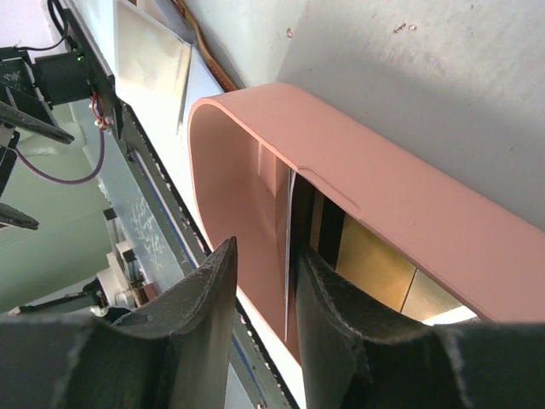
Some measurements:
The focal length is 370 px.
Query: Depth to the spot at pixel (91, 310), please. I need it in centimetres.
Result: 107.5 cm
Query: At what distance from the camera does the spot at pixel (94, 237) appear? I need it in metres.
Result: 1.849 m
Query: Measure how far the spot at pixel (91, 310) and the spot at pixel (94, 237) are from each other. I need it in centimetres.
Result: 87.2 cm
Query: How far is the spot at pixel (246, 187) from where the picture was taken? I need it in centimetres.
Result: 20.9 cm
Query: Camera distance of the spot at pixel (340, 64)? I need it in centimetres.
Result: 13.9 cm
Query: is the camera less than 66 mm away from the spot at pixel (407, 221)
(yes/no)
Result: no
